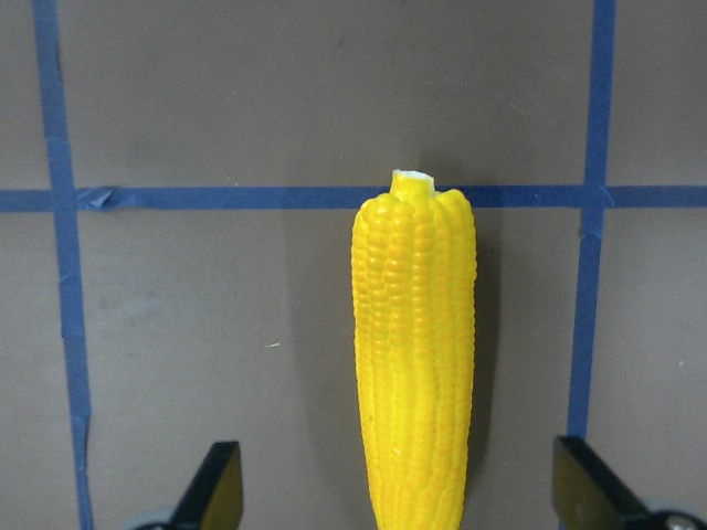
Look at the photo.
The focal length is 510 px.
**How far is the corn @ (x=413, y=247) displaced vertically from the end effector's aim, in the end effector frame?**
Up by 0.061 m.

**distance camera the corn**
0.190 m.

**How far left or right of the fingertips is the corn?**
Right by 0.009 m.

